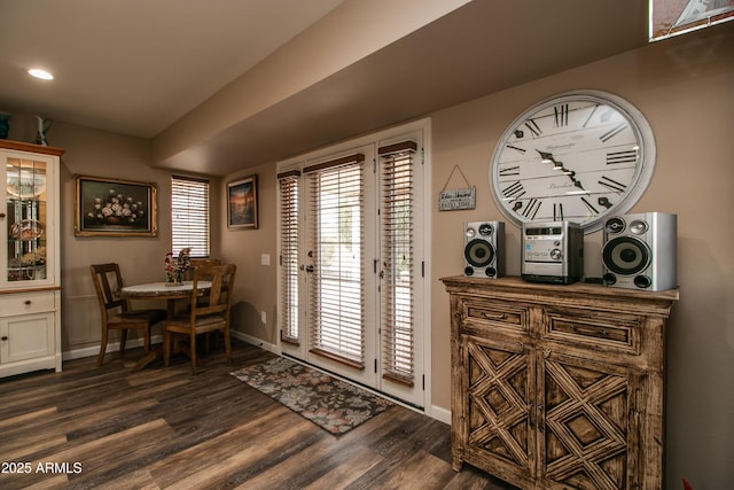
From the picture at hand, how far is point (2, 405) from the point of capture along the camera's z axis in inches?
104

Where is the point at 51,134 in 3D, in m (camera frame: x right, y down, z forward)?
(-3.40, -1.19, 3.58)

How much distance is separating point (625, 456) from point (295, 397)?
2.22 meters

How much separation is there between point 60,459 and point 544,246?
3.01 meters

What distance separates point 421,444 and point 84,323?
13.1 feet

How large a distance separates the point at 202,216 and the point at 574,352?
472 cm

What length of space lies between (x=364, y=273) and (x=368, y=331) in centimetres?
50

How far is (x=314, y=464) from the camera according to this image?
6.45 ft

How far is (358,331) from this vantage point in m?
3.02

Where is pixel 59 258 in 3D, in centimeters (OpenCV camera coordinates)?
(-313, 14, 338)

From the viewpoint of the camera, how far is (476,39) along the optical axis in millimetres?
1562

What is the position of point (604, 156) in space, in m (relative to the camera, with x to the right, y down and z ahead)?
(1.25, -0.46, 1.74)

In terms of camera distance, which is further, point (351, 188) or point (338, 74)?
point (351, 188)

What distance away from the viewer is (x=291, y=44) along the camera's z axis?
2195 millimetres

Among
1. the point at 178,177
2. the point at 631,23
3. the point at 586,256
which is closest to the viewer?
the point at 631,23

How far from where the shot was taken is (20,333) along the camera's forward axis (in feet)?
10.4

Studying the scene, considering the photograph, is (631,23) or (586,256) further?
(586,256)

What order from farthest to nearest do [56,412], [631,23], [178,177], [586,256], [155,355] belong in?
[178,177] > [155,355] > [56,412] > [586,256] > [631,23]

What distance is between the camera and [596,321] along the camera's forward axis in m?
1.46

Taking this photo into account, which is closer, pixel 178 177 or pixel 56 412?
pixel 56 412

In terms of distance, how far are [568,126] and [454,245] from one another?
3.18 feet

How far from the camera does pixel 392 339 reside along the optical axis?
2750 millimetres

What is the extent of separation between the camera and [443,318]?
2.43m
